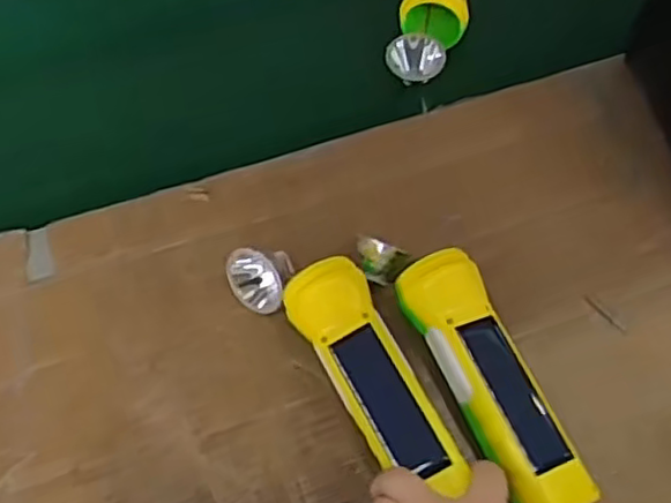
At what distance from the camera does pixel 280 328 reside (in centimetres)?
49.6

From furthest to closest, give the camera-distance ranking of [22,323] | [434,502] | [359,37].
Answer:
[359,37] > [22,323] > [434,502]

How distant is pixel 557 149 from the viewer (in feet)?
1.754

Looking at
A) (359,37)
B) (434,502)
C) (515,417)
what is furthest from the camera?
(359,37)

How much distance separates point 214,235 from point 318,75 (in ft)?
1.258

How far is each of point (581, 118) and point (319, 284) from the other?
0.229 m

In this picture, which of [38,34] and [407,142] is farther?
[38,34]

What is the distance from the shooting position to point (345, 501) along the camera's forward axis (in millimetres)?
442

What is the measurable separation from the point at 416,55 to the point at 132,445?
13.39 inches

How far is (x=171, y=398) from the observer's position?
1.567 ft

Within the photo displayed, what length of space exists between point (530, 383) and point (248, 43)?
591 millimetres

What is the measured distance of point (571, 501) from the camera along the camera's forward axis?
0.410 meters

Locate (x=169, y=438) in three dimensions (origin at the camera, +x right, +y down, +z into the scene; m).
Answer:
(-0.099, 0.112, 0.468)

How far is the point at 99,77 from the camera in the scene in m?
0.937

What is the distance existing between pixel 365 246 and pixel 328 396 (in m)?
0.097

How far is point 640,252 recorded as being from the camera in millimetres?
508

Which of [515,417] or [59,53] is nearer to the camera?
[515,417]

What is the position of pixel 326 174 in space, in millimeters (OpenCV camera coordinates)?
(-6, -55, 545)

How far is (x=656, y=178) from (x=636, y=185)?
17mm

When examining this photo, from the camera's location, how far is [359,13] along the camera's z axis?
32.50 inches

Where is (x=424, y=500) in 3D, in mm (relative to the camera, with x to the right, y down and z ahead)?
(45, 123, 381)

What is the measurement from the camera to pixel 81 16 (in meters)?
0.916

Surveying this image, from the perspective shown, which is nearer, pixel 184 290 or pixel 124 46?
pixel 184 290
